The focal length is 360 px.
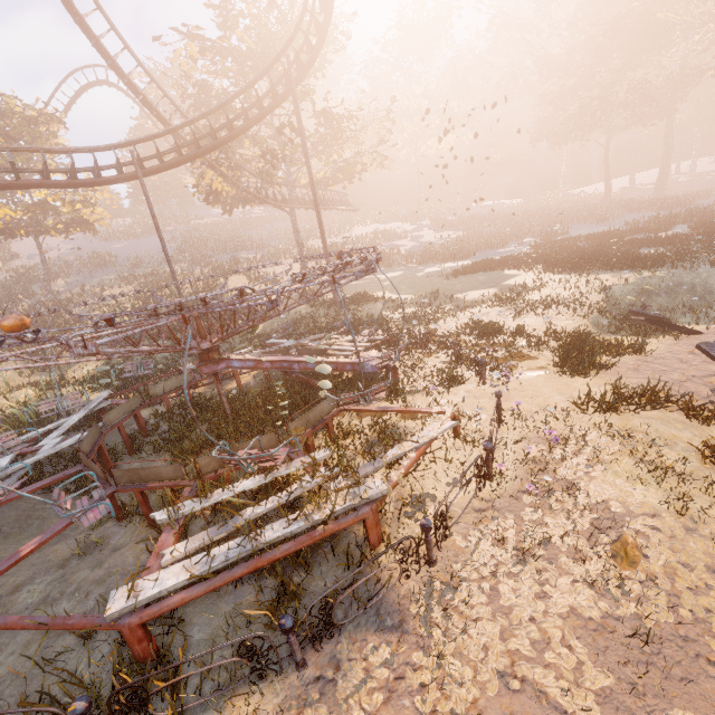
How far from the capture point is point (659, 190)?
51750 mm

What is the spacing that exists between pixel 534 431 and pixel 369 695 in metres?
5.43

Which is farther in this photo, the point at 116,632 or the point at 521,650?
the point at 116,632

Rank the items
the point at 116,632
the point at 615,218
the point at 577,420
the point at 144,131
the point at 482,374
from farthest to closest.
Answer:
the point at 144,131 → the point at 615,218 → the point at 482,374 → the point at 577,420 → the point at 116,632

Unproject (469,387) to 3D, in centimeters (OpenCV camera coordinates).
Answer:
(307, 81, 977)

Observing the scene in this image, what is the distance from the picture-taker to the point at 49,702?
434 centimetres

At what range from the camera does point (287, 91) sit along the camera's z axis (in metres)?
16.9

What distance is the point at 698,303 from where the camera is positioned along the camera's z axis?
41.3ft

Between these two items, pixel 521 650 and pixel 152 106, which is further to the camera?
pixel 152 106

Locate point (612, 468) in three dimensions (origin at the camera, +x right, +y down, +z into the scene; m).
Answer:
(4.26, 1.85, 5.96)

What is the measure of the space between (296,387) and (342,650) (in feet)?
25.4

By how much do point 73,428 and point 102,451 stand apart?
14.1 ft

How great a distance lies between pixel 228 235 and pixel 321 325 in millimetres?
45996

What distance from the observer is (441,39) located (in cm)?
5122

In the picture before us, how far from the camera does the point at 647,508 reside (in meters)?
5.12

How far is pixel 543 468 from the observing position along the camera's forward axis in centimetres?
626

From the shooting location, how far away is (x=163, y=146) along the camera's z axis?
6022cm

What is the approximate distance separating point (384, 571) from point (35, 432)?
444 inches

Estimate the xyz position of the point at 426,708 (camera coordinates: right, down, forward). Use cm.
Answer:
(66, 339, 345)

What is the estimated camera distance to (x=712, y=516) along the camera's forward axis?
4984 mm

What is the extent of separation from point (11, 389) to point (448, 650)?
24.7m

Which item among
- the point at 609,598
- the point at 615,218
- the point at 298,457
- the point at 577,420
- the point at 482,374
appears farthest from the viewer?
the point at 615,218

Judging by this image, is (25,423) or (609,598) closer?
(609,598)
